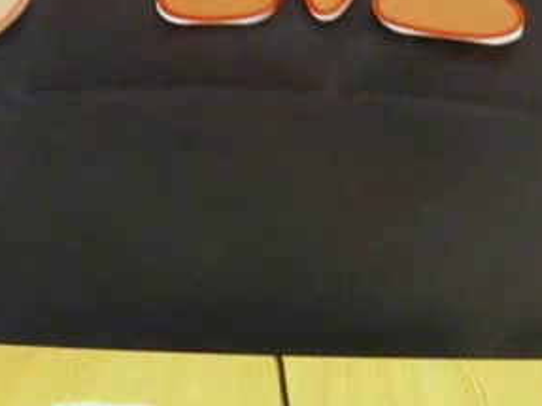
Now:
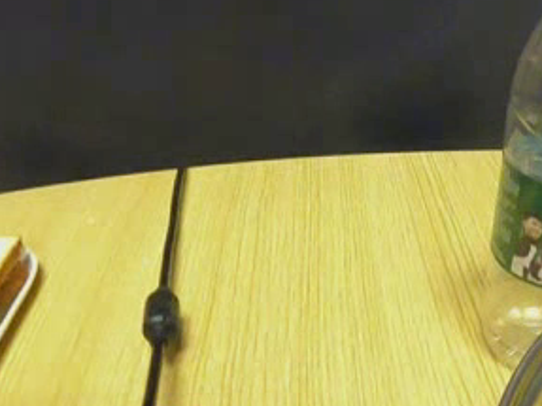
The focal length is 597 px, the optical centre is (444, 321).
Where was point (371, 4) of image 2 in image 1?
[440, 241]
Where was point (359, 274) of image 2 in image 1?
out of view
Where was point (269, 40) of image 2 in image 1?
[358, 261]
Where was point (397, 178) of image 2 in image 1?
[451, 381]
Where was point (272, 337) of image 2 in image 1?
out of view
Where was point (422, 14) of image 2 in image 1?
[477, 251]
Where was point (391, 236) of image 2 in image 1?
out of view
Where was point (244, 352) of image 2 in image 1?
out of view
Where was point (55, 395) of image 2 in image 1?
out of view
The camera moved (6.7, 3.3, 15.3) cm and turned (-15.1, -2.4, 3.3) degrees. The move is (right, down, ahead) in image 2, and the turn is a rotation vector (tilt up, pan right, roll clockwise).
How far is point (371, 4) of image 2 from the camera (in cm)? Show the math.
In image 1: (440, 241)
Lens distortion: too large to triangulate
Estimated depth ≈ 39.8 cm
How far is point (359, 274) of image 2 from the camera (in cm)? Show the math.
In image 1: out of view, so can't triangulate
Estimated depth ≈ 35.1 cm
